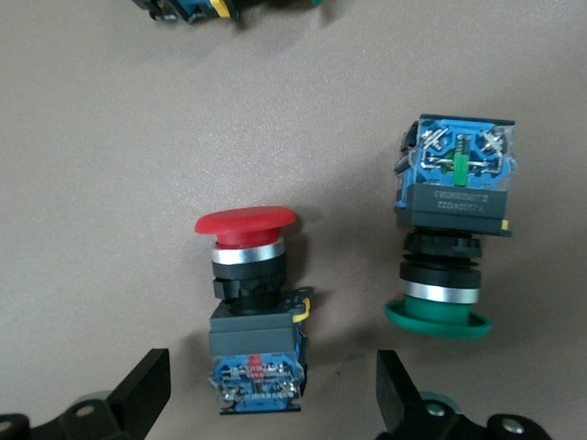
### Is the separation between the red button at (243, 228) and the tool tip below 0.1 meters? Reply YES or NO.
YES.

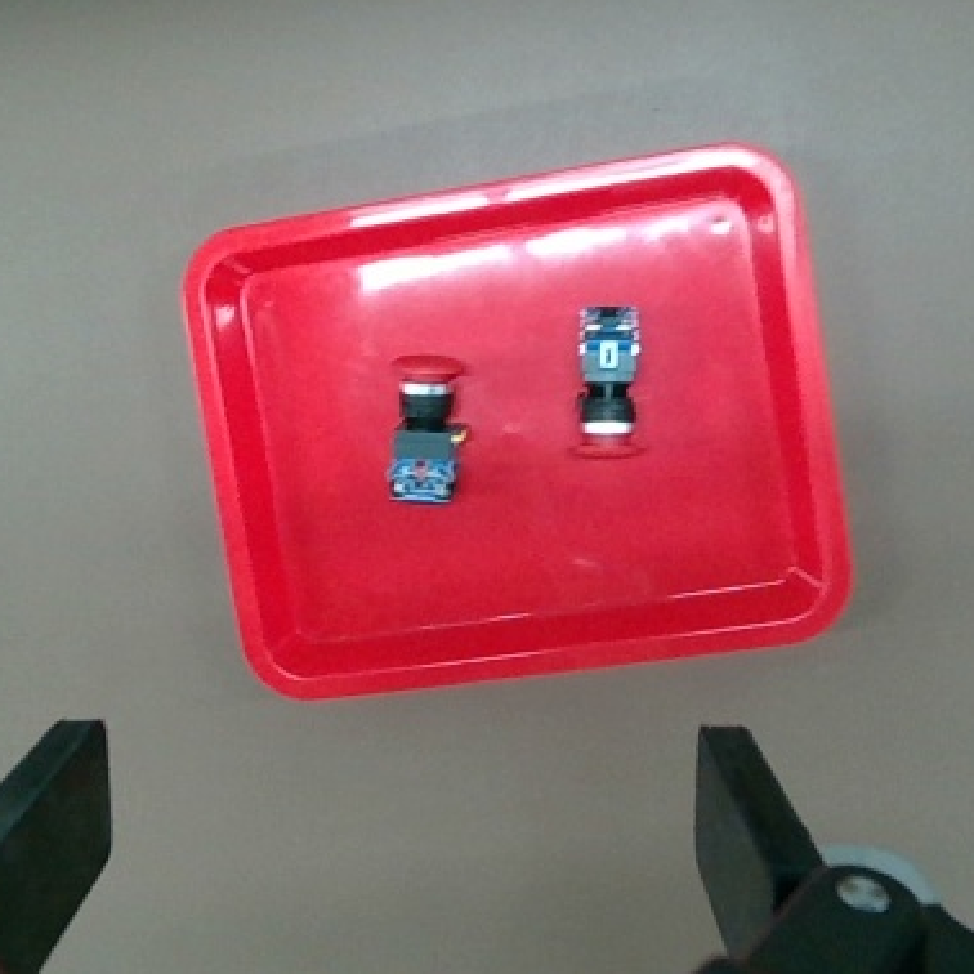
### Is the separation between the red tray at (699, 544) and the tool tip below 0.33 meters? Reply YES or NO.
NO.

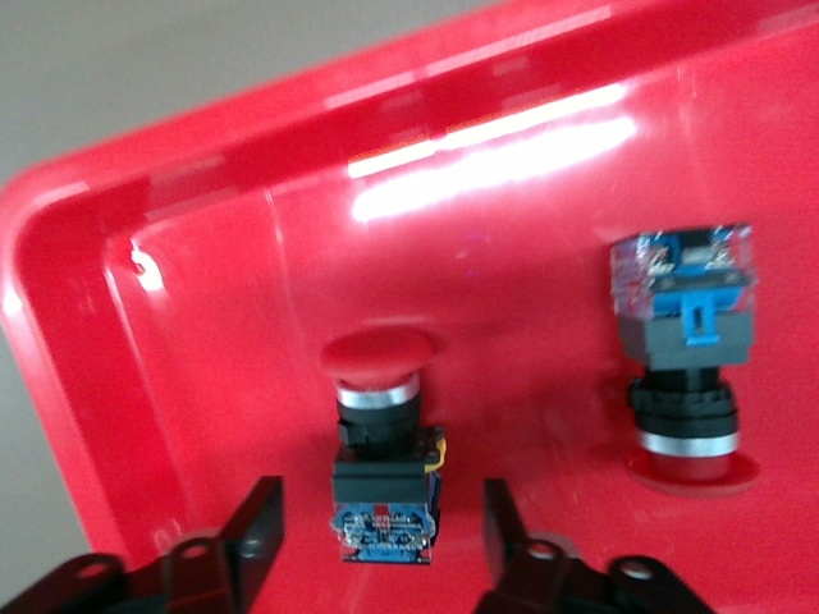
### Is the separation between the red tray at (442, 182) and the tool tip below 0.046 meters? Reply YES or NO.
NO.

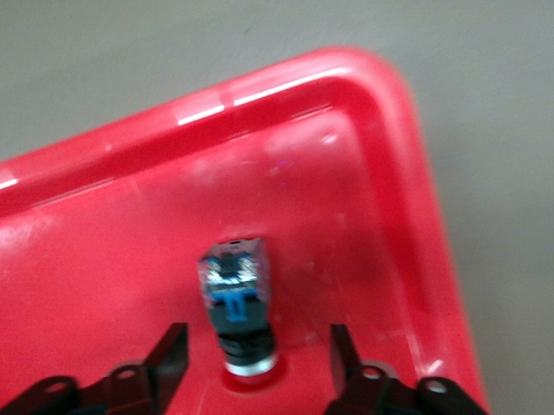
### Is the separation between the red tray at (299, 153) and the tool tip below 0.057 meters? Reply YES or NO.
NO.

